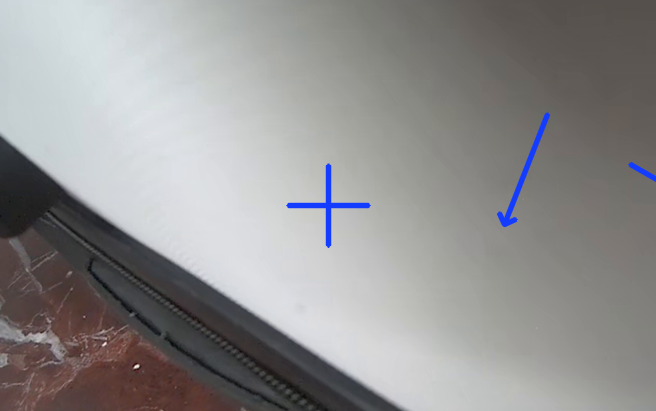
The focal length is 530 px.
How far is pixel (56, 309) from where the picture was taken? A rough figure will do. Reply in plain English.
Estimated at 33 centimeters.

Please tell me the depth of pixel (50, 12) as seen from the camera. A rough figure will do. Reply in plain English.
I'd estimate 6 centimeters.

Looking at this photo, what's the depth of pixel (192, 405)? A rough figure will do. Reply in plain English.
Approximately 24 centimeters.

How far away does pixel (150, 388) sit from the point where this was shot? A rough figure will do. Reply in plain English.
Maybe 26 centimeters.

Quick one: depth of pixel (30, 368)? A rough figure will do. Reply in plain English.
About 31 centimeters.

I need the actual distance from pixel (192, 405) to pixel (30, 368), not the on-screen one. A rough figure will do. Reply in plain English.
They're about 12 centimeters apart.

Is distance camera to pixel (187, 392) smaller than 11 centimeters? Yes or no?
No

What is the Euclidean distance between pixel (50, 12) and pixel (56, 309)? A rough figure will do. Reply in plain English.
About 31 centimeters.

